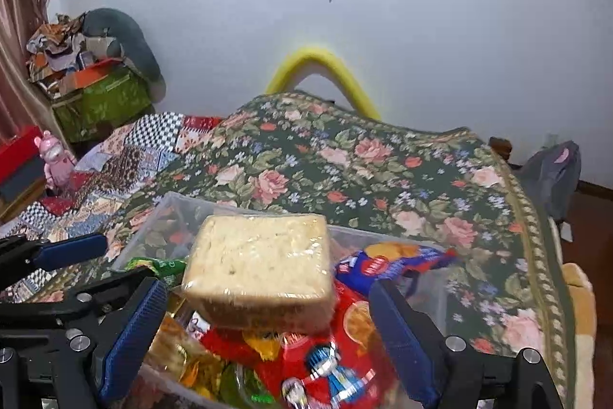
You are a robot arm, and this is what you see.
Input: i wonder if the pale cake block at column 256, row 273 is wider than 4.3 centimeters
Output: Yes
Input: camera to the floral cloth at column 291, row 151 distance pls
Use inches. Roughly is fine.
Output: 18 inches
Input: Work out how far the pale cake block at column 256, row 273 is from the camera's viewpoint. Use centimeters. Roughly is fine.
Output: 14 centimeters
